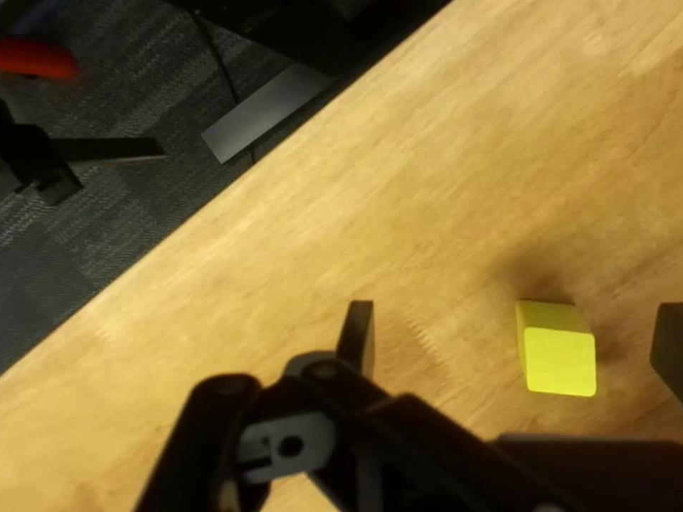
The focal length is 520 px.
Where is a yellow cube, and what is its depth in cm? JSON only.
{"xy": [556, 336], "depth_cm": 21.2}
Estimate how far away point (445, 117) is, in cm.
22.7
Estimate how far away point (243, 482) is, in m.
0.095
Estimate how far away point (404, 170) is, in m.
0.233
